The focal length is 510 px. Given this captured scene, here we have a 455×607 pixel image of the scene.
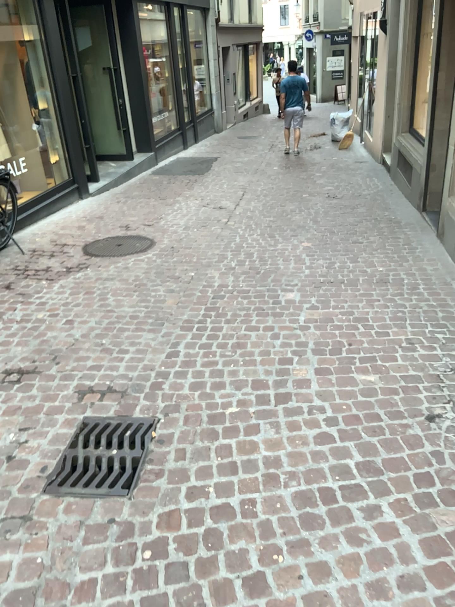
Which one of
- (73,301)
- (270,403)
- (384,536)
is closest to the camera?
(384,536)

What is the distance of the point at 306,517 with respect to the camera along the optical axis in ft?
6.21

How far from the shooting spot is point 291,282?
13.4 ft

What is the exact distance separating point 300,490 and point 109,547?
756 mm

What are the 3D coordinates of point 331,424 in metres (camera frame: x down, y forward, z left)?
(0.60, 2.38, -0.49)

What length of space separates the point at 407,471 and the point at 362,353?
98 cm

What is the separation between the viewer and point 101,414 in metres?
2.61

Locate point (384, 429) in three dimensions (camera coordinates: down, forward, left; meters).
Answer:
(0.60, 2.31, -0.72)

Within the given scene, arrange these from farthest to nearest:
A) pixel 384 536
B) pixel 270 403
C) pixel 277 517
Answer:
pixel 270 403
pixel 277 517
pixel 384 536

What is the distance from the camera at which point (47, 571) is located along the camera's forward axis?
1.78 m

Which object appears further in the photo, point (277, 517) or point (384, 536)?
point (277, 517)

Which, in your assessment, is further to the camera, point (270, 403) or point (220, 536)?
point (270, 403)

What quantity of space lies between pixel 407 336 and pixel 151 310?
1.78 metres

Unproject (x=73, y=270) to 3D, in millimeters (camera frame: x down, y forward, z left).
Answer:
(-241, 4602, 1386)

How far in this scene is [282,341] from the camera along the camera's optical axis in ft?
10.4

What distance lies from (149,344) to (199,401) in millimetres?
741

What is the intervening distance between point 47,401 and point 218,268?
2.14 m

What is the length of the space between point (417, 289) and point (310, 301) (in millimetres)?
815

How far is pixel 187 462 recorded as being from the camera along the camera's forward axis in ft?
7.37

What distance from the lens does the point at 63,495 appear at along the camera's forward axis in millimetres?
2105

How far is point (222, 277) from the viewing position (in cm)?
429

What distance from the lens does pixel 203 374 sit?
114 inches
